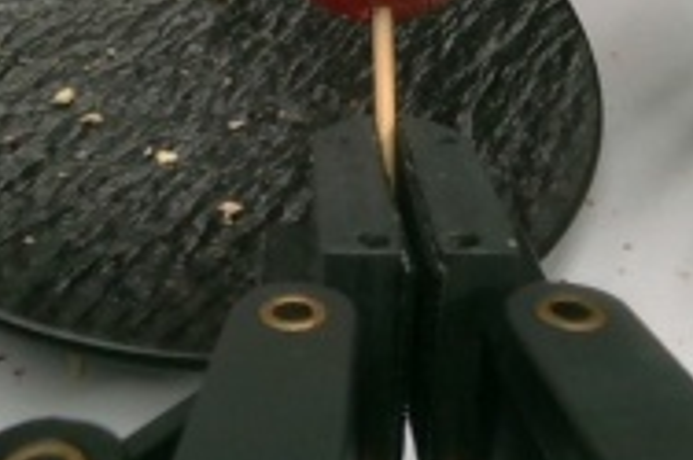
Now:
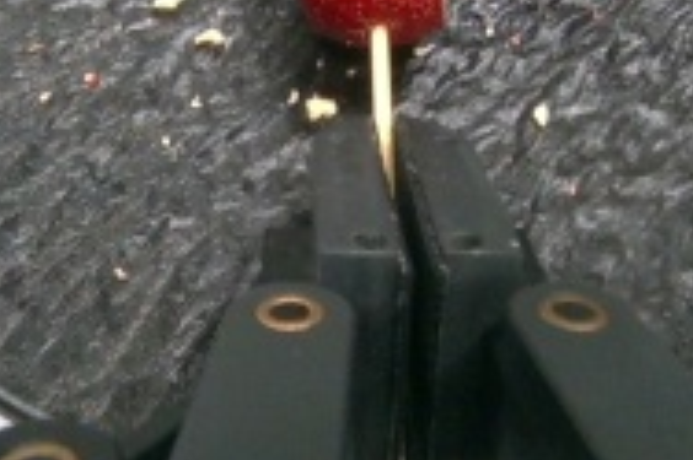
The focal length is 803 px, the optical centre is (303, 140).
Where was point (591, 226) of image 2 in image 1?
hidden
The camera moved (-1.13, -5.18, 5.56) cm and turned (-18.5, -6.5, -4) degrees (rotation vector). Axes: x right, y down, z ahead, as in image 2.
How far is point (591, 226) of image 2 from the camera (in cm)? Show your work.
In image 1: hidden, so can't triangulate
Depth ≈ 11.8 cm
